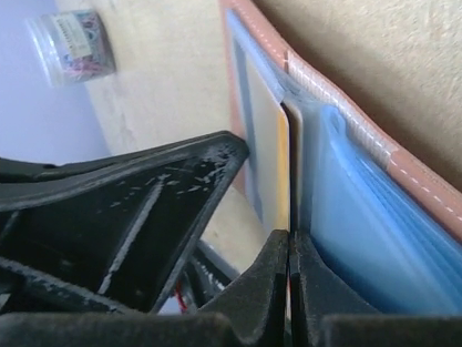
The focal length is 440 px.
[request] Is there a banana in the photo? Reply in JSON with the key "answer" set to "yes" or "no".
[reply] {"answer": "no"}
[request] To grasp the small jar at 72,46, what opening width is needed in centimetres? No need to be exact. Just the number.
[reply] 6
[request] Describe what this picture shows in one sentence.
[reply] A black gripper reaches toward a container with blue and pinkish edges that holds thin upright items, on a beige speckled surface with a clear jar-like container in the background.
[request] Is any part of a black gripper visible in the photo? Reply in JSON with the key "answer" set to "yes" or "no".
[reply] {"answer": "yes"}
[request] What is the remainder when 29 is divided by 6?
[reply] The remainder is 5.
